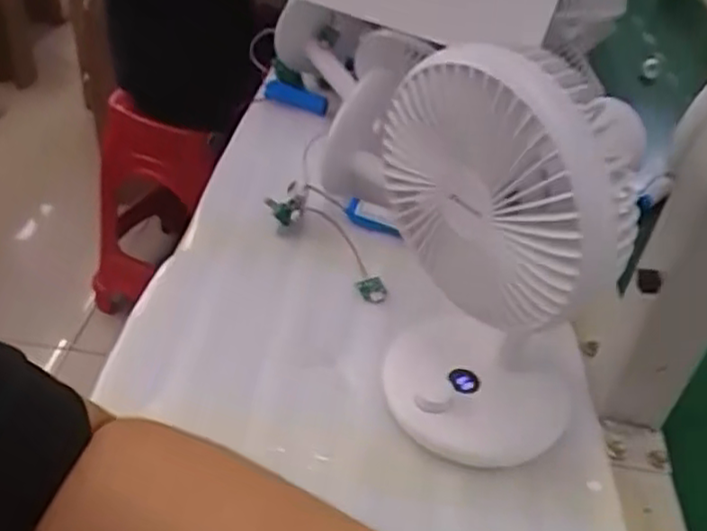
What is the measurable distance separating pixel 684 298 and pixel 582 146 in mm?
127

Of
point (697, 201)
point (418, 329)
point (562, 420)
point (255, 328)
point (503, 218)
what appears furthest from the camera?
point (255, 328)

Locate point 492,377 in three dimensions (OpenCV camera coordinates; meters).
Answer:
(0.085, 0.068, 0.425)

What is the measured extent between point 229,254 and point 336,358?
144 millimetres

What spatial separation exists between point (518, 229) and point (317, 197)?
0.313 m

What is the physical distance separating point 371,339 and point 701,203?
0.679 feet

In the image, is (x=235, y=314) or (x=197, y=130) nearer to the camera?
(x=235, y=314)

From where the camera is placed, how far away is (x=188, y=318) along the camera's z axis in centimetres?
51.3

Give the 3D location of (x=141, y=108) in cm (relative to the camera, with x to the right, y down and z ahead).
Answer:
(-42.0, -31.1, 138.6)

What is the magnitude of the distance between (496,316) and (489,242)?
1.48 inches

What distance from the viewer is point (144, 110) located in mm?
1391

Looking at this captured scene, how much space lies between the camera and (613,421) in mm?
435

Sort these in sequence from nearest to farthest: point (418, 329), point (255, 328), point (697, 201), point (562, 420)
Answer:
point (697, 201)
point (562, 420)
point (418, 329)
point (255, 328)

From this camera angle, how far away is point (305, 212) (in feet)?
1.809

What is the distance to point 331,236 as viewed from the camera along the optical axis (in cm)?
54.3

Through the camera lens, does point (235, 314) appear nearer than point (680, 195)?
No

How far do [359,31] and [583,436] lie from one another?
1.478 feet

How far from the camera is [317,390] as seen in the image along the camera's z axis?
0.450 m

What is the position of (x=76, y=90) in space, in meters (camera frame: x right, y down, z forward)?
(-1.067, -0.673, 2.688)

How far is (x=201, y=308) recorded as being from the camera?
0.518 meters

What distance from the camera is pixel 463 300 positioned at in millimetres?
338

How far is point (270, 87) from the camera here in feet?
2.716

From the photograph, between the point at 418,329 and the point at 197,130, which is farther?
the point at 197,130
